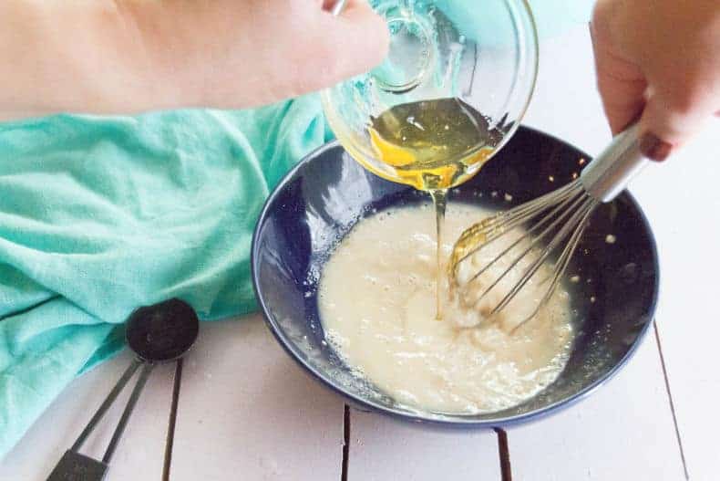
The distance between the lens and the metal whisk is 62.9 centimetres.
